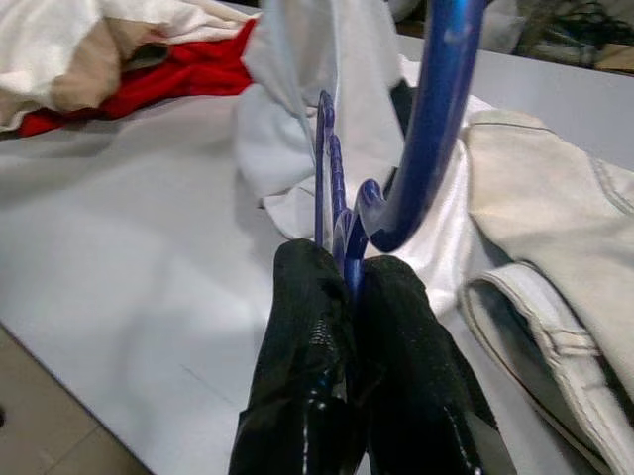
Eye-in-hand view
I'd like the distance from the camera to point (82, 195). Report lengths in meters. Approximately 0.314 meters
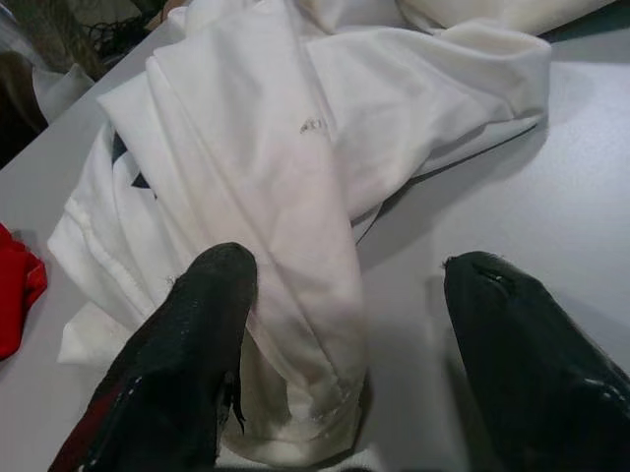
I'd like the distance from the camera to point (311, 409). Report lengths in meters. Approximately 0.105 meters
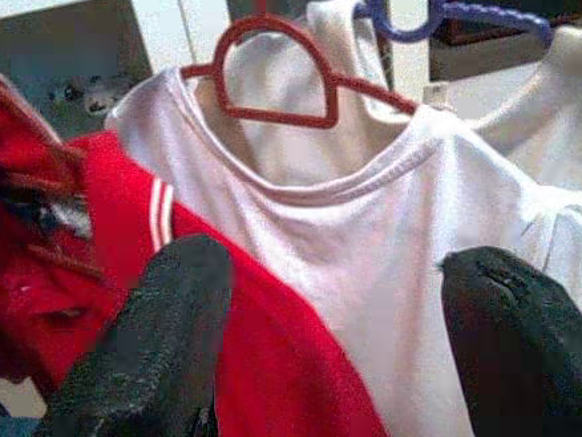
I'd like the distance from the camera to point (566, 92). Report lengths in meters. Approximately 0.282 meters
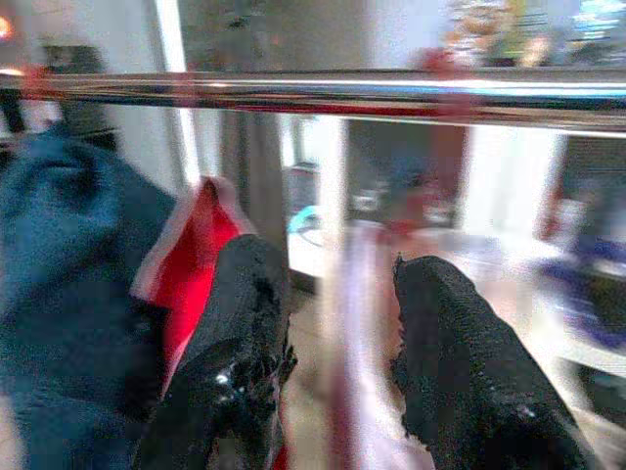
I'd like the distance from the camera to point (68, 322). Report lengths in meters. Approximately 0.263 meters
